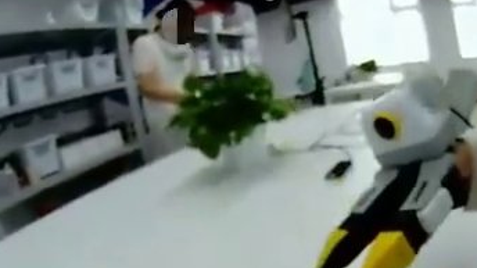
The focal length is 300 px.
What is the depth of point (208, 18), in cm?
341.8
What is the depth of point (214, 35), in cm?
344.0
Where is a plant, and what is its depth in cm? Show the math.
Pixel: (221, 111)
Opposite edges: (184, 128), (269, 78)
Size in pixels = √((269 − 184)² + (128 − 78)²) = 99 px
Physical size ≈ 27.8 cm
Depth = focal length × physical size / size in pixels = 300 × 27.8 / 99 = 84.2 cm
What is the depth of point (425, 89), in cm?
22.0
